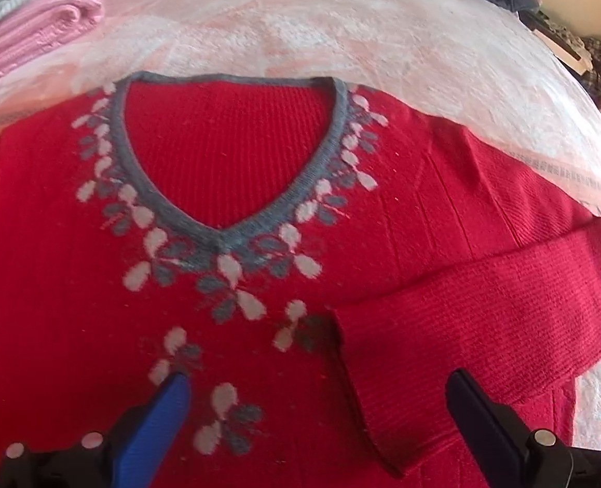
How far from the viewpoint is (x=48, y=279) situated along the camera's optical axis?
0.124 metres

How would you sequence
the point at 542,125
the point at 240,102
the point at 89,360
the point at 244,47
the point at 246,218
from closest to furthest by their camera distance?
the point at 89,360 → the point at 246,218 → the point at 240,102 → the point at 244,47 → the point at 542,125

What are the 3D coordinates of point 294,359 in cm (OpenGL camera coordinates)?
(-0.3, -4.9, -13.1)

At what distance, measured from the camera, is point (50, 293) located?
0.121 meters

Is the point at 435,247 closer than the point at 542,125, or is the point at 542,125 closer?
the point at 435,247

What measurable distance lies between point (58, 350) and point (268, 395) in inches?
4.02

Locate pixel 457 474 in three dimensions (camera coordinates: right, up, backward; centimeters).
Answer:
(7.9, -11.5, -11.5)

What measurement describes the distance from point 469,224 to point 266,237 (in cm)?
12.8

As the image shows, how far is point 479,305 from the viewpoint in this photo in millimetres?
157

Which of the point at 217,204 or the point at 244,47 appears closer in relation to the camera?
the point at 217,204

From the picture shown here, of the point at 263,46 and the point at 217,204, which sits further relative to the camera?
the point at 263,46

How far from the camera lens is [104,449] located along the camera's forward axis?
5.8 centimetres

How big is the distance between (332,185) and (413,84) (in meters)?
0.170

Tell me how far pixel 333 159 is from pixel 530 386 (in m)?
0.181

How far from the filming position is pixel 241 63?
0.742ft

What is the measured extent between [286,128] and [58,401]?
0.197 m

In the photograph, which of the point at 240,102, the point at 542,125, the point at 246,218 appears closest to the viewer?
the point at 246,218

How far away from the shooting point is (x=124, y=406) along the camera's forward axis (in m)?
0.107

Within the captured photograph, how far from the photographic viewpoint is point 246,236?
153 millimetres

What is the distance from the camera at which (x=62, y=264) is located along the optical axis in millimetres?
130

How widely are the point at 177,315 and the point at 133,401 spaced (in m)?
0.044

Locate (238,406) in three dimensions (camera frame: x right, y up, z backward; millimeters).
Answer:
(-26, -66, -117)

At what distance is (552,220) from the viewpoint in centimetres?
20.9
